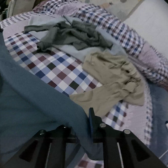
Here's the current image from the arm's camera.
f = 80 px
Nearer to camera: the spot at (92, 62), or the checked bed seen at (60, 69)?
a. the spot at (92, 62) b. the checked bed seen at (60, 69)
b
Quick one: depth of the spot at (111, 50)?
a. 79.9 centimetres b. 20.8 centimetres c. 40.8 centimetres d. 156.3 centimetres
c
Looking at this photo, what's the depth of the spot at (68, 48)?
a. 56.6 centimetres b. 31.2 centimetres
b
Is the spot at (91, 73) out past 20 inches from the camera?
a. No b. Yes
a
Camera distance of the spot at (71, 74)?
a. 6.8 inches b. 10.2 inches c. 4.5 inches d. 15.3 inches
b
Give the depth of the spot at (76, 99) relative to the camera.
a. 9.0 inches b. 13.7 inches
a
